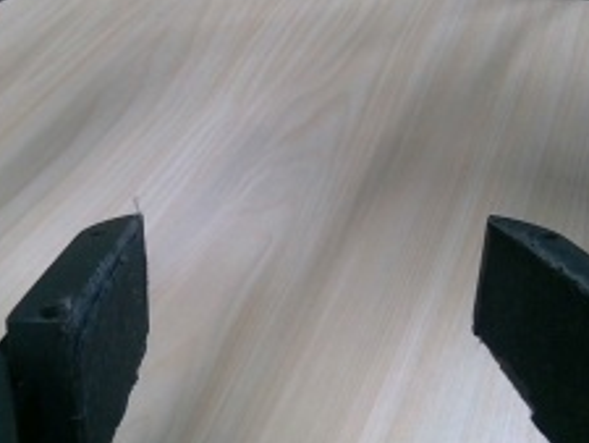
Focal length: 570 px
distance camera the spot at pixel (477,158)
Depth: 36.7 centimeters.
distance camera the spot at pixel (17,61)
Depth: 36.7 centimeters.
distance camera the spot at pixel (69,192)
Depth: 31.4 centimeters.
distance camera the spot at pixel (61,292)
Depth: 7.3 centimeters.
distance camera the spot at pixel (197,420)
Depth: 25.5 centimeters.
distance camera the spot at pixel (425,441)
Depth: 26.4 centimeters.
